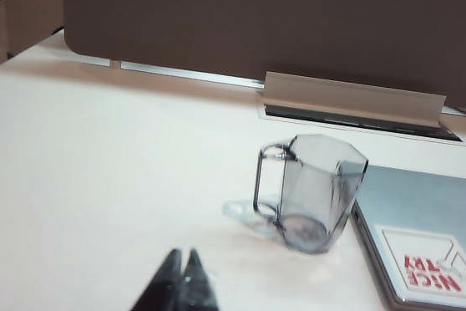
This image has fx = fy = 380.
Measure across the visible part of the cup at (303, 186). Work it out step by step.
Real span ≈ 11.8 cm
Opposite edges: (283, 238), (323, 135)
Span in the image = √((323 − 283)² + (238 − 135)²) = 110 px
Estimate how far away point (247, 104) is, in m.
0.73
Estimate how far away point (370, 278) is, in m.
0.38
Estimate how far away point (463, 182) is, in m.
0.53
